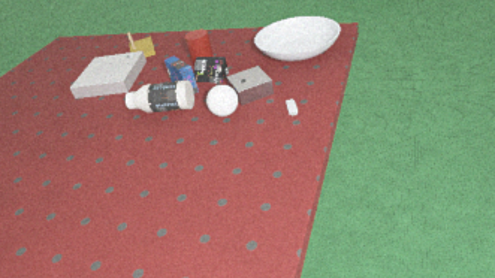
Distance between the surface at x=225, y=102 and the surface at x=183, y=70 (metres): 0.129
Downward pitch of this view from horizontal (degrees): 37
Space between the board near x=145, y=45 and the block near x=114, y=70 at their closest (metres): 0.011
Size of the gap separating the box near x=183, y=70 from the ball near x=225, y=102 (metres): 0.078
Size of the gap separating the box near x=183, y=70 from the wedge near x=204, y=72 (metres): 0.011
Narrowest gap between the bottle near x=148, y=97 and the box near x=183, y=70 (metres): 0.010
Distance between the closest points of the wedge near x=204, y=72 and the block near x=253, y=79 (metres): 0.037
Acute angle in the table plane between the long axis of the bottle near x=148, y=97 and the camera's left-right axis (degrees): 6
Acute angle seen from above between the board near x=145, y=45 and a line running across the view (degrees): 73
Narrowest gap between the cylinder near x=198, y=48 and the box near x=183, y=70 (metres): 0.054
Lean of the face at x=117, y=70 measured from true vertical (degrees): 90
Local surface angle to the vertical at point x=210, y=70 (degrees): 48
